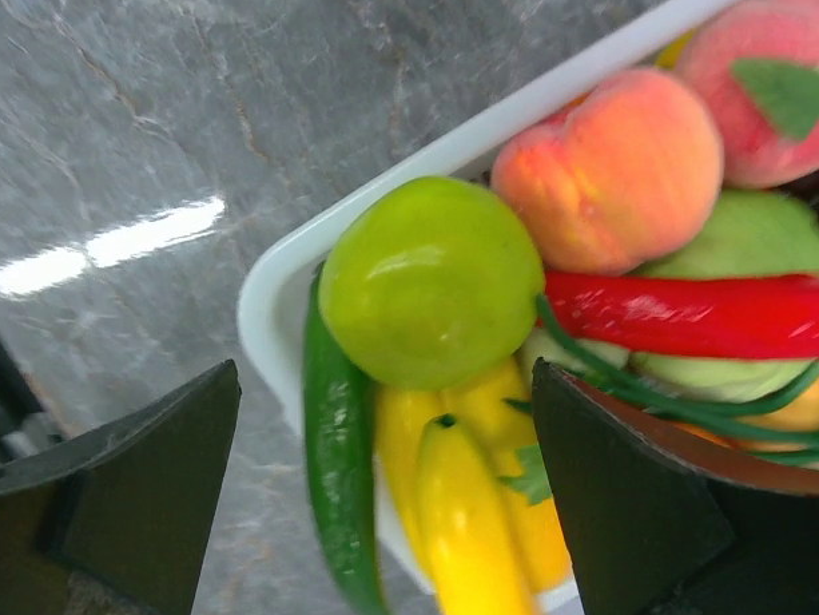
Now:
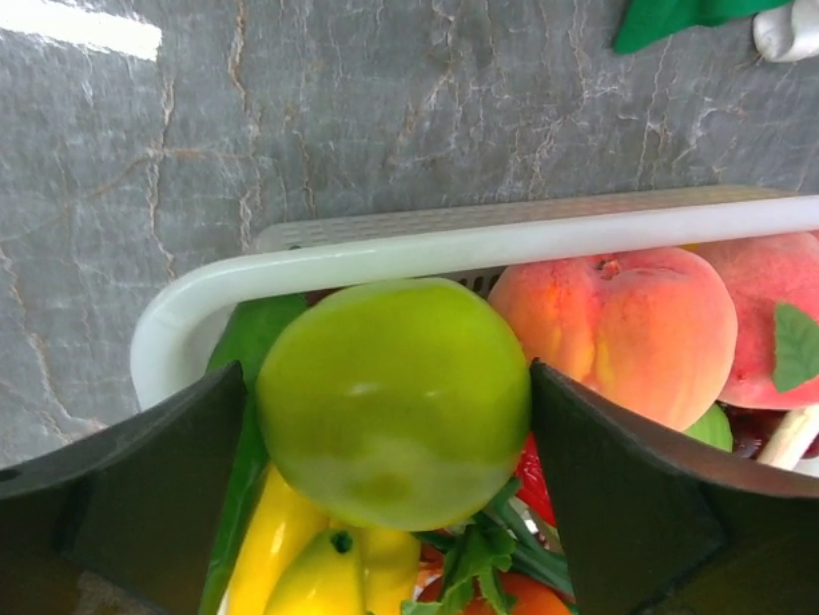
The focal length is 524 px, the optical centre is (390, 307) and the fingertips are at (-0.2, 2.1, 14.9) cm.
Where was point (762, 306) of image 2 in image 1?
[727, 78]
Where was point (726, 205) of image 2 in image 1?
[641, 18]
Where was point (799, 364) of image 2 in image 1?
[792, 102]
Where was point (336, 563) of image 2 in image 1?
[446, 436]
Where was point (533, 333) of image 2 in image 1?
[523, 192]
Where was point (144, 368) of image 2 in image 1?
[256, 351]
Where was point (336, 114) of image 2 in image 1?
[335, 139]
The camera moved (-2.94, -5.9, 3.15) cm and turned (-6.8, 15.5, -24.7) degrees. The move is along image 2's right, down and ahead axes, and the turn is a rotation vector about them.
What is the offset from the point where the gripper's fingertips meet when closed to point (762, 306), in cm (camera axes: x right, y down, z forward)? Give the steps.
Same point in image 1: (727, 78)
Lens distortion: small
Corrected for the turn = (727, 78) rotated by (6.8, -15.5, 24.7) degrees = (632, 161)
Disparity in y = 161 - 306 = -145 px
Pixels from centre = 161 - 307 = -146 px
Depth = (focal length * move down - pixels from centre * move ahead) / disparity = (524 * (-5.9) - (-146) * 3.15) / (-145) = (-3091.6 - (-459.9)) / (-145) = -2631.7 / (-145) = 18.1 cm
Right of the camera ~ 13.0 cm
Down from the camera ~ 0.0 cm
From the fingertips = (right, down, depth) - fingertips = (13.0, 0.0, 18.1) - (-0.2, 2.1, 14.9) = (13.2, -2.1, 3.2) cm
Between the fingers? no
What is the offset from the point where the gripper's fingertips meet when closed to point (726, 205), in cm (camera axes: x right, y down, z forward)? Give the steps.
Same point in image 1: (641, 18)
Lens distortion: small
Corrected for the turn = (641, 18) rotated by (6.8, -15.5, 24.7) degrees = (598, 71)
Disparity in y = 71 - 205 = -134 px
Pixels from centre = 71 - 307 = -236 px
Depth = (focal length * move down - pixels from centre * move ahead) / disparity = (524 * (-5.9) - (-236) * 3.15) / (-134) = (-3091.6 - (-743.4)) / (-134) = -2348.2 / (-134) = 17.5 cm
Right of the camera ~ 11.4 cm
Down from the camera ~ -3.5 cm
From the fingertips = (right, down, depth) - fingertips = (11.4, -3.5, 17.5) - (-0.2, 2.1, 14.9) = (11.6, -5.6, 2.6) cm
Between the fingers? no
